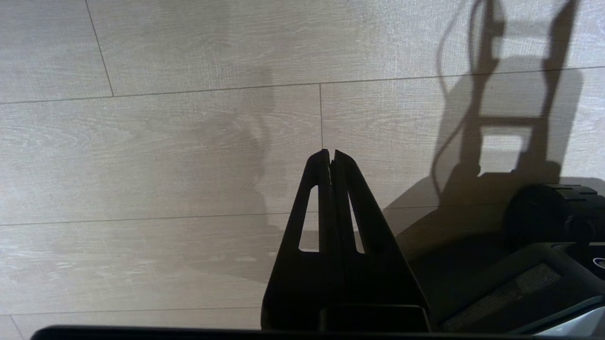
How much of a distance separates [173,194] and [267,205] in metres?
0.149

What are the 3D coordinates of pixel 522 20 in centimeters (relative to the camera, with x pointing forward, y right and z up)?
(37.6, 26.9, 18.7)

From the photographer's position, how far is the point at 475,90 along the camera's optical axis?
1.344 ft

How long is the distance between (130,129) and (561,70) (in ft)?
1.943

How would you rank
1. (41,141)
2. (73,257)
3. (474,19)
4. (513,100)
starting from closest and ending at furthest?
(474,19)
(513,100)
(41,141)
(73,257)

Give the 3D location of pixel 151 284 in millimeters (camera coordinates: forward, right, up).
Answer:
(552, -276, -205)

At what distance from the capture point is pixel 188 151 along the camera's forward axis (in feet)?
1.486

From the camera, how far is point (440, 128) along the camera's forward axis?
431 mm

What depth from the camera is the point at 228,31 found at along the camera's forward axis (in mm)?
390

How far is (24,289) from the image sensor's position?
0.566 m

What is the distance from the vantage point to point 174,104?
428 millimetres

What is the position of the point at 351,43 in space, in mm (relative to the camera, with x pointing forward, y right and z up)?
(392, 61, 164)

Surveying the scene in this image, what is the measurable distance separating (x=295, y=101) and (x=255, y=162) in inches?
4.21

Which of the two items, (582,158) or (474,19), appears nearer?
(474,19)

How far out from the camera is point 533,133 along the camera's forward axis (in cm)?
43.0

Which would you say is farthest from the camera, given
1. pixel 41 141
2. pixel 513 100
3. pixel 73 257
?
pixel 73 257

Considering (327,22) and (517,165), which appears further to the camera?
(517,165)

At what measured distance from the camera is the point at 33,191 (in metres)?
0.488

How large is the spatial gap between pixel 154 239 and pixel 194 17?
0.354 meters

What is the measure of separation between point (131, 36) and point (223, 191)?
0.243 metres

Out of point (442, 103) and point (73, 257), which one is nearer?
point (442, 103)

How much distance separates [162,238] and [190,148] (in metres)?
0.176

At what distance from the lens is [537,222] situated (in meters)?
0.402
